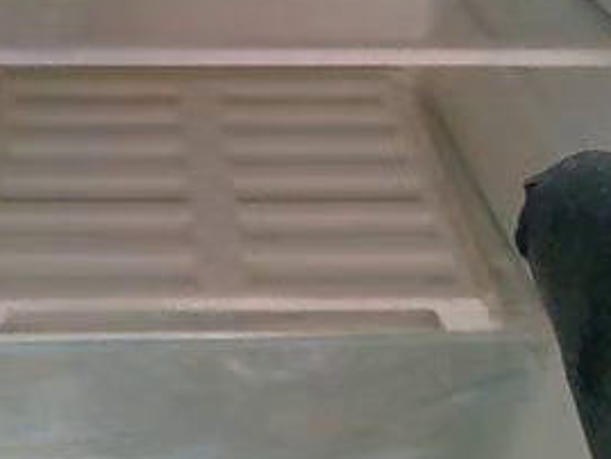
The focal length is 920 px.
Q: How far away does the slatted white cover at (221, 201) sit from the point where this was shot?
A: 59cm.
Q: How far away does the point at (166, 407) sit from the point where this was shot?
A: 55cm.
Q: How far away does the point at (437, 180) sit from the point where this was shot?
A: 63cm.
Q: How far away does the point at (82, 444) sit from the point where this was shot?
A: 56cm.
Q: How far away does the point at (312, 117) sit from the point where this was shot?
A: 67cm.
